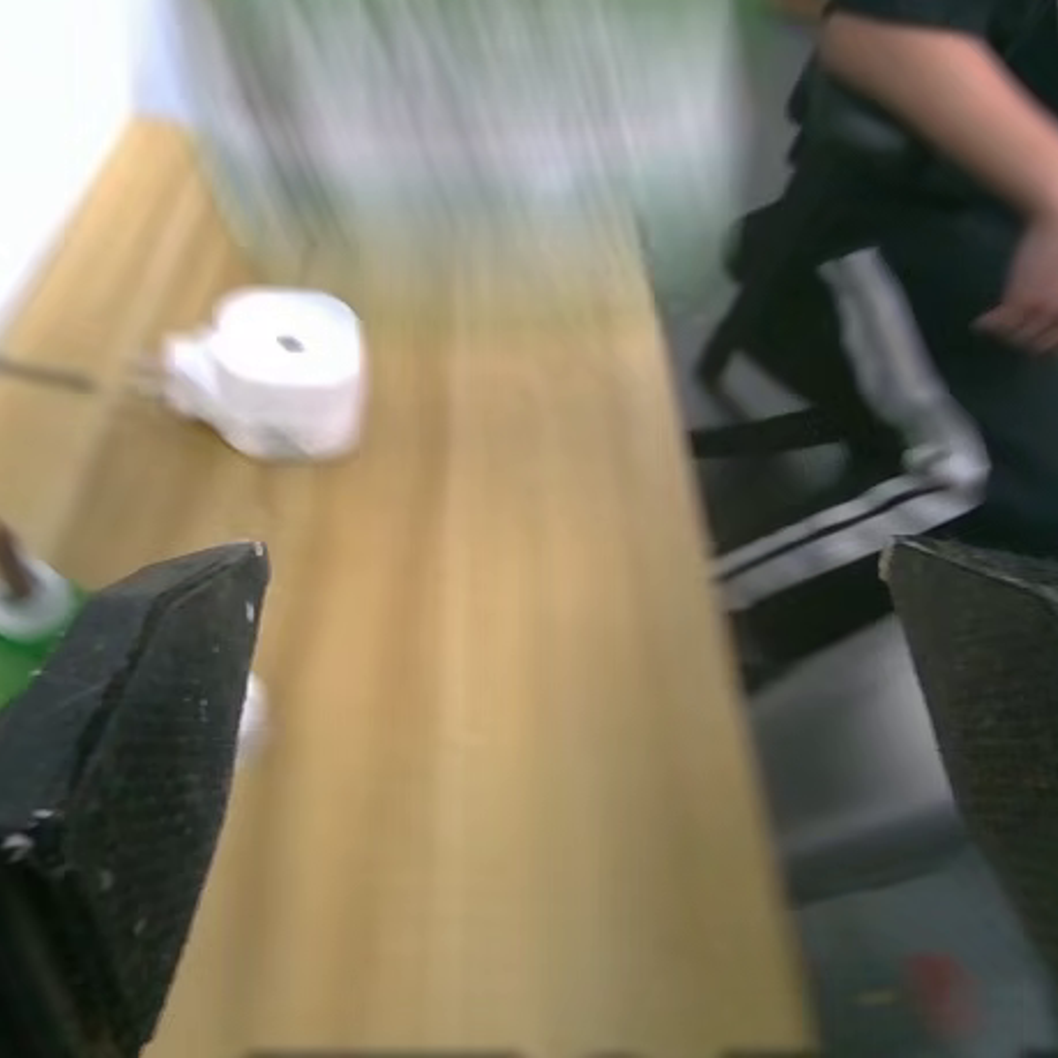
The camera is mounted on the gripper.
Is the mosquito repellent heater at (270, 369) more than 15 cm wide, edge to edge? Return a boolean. False
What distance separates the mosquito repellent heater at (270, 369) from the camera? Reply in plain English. Roughly 34.5 cm from the viewpoint.
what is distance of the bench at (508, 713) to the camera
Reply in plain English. Estimated at 29.9 cm.
